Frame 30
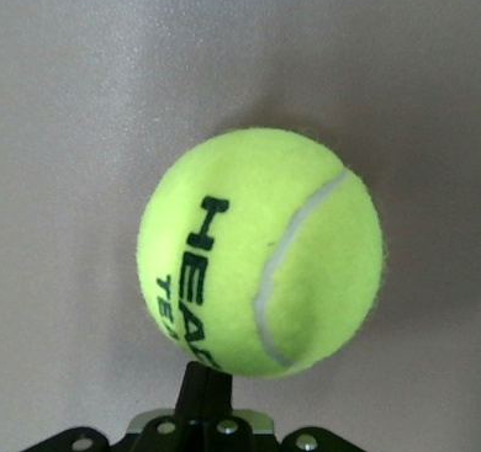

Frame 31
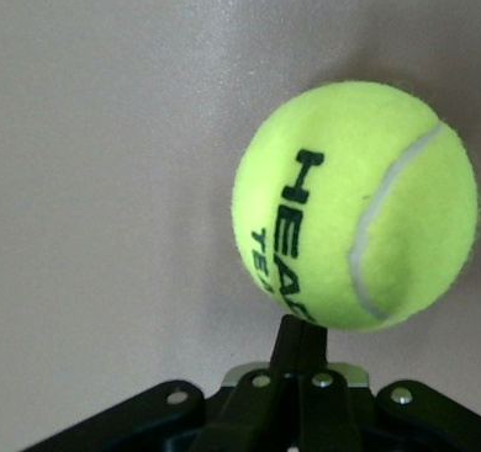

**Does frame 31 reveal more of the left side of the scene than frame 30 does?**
yes

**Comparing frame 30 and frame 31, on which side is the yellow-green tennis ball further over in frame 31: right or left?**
right

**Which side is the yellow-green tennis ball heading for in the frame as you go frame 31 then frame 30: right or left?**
left

